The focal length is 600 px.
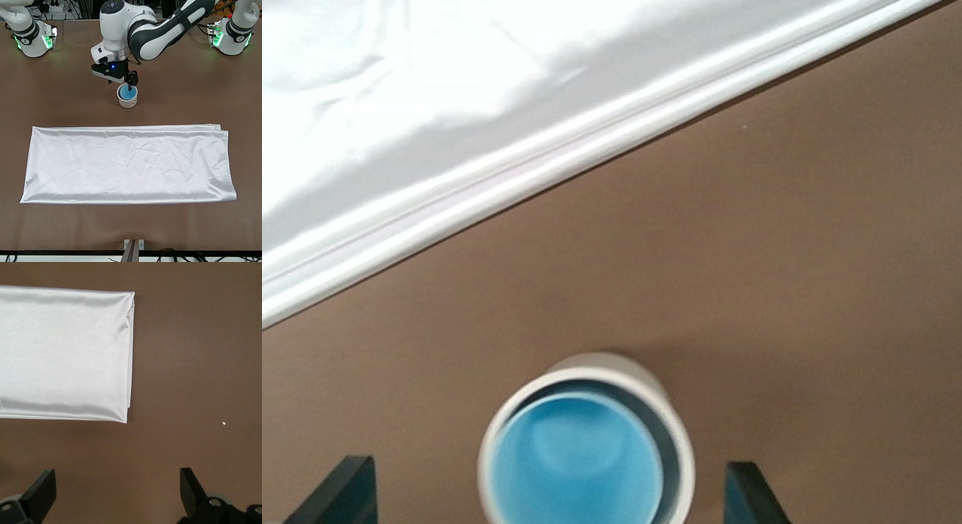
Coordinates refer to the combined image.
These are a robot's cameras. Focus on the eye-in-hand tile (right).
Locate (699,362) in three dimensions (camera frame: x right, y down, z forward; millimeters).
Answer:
(50, 57, 341)

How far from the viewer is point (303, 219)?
1.142 ft

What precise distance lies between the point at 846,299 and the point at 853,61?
134mm

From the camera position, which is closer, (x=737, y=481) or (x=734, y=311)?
(x=737, y=481)

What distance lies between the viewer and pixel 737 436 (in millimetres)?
340

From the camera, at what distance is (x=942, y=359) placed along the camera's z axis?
334 mm

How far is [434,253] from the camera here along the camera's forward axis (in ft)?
1.148

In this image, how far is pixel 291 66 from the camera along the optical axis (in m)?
0.354

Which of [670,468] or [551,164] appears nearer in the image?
[670,468]

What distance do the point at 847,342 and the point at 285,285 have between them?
12.94 inches

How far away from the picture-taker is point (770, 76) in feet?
1.118

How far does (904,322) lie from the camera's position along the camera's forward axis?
336mm

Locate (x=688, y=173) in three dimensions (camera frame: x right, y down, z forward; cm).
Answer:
(4.3, -5.1, 34.3)

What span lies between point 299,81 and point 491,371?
0.694ft

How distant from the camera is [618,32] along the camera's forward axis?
0.345 m

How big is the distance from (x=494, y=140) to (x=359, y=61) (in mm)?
98

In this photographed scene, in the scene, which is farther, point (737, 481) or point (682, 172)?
point (682, 172)
